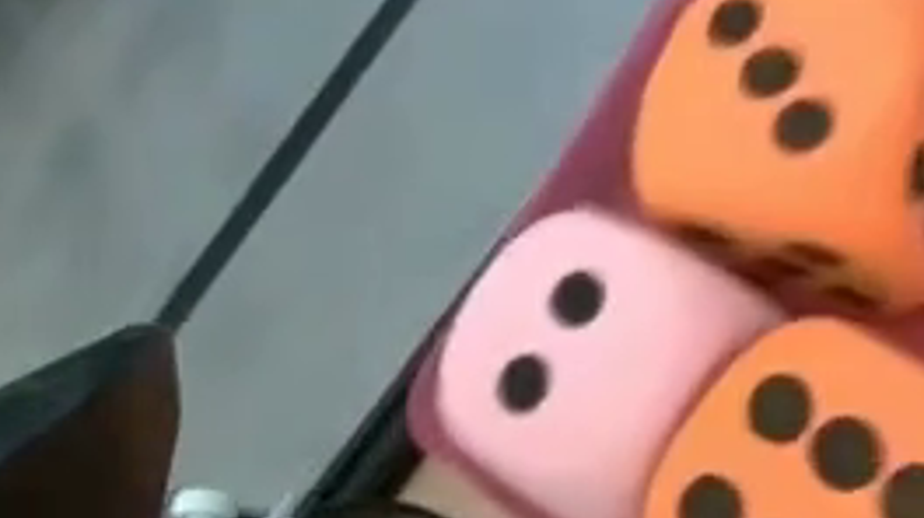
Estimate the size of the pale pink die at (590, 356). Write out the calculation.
Actual size: about 7.9 cm
Edge pixels: (508, 483), (667, 240)
Size in the image = sqrt((667 - 508)^2 + (483 - 240)^2) = 290 px
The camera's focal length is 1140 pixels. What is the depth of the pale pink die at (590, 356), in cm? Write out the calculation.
Distance from the camera = focal length * actual size / size in the image = 1140 * 7.9 / 290 = 31.1 cm
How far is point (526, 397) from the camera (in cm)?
31.7
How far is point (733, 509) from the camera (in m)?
0.267
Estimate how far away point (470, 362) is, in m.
0.325
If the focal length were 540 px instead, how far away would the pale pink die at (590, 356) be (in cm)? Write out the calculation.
Distance from the camera = focal length * actual size / size in the image = 540 * 7.9 / 290 = 14.7 cm
